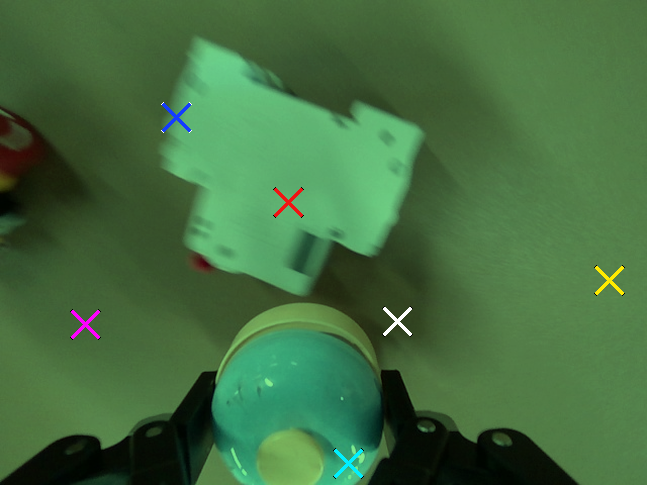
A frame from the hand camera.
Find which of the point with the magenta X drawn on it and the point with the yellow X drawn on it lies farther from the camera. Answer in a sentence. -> Comparing the point with the magenta X drawn on it with the point with the yellow X drawn on it, the object at greater depth is the point with the magenta X drawn on it.
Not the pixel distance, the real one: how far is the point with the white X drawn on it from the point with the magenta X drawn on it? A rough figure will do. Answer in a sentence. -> The distance of the point with the white X drawn on it from the point with the magenta X drawn on it is about 156 mm.
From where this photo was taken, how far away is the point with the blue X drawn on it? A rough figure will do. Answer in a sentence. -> The point with the blue X drawn on it is at a depth of 124 mm.
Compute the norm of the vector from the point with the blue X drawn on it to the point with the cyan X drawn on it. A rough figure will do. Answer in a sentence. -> Going straight from the point with the blue X drawn on it to the point with the cyan X drawn on it covers 119 mm.
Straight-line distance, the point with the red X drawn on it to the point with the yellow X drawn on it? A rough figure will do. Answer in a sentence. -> The distance separating the point with the red X drawn on it and the point with the yellow X drawn on it is roughly 124 mm.
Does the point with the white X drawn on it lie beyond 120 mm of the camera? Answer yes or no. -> Yes.
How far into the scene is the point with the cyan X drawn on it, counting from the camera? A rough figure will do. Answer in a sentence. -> Measured from the camera, the point with the cyan X drawn on it is 115 mm away.
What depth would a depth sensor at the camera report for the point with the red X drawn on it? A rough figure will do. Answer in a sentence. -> The range from the camera to the point with the red X drawn on it is 126 mm.
